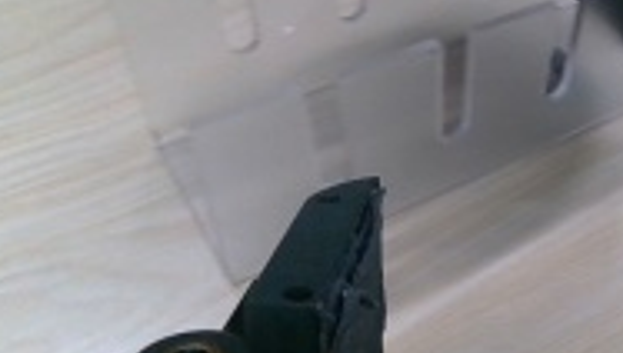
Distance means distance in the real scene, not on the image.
Operator: Judging from the image, how far is the point at column 354, row 74 from the point at column 18, row 328? A rough figure will do. Tell me briefly.
Robot: My estimate is 12 centimetres.
Operator: Estimate, in the real 3D scene, the distance from the point at column 451, row 4 to the point at column 451, row 104. A rough figure will do. Tell me briefly.
Robot: Around 8 centimetres.
Operator: Depth estimate for the point at column 564, row 331, please. A rough figure will do. Tell me briefly.
Robot: 20 centimetres or so.
Operator: I'd like the distance from the camera to the point at column 4, row 194. A rough figure will do. Tell me briefly.
Robot: 25 centimetres, roughly.
